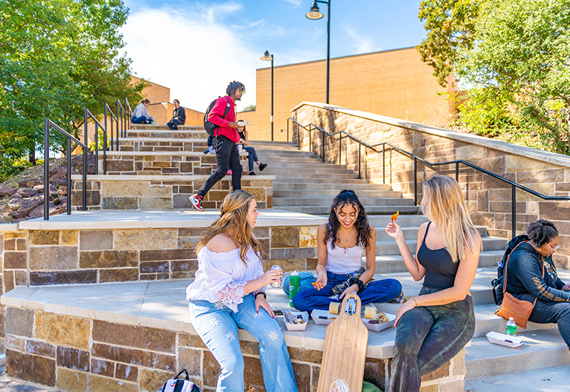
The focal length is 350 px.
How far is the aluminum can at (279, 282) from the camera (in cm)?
212.3
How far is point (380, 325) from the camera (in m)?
2.154
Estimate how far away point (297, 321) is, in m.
2.109
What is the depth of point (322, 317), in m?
2.238
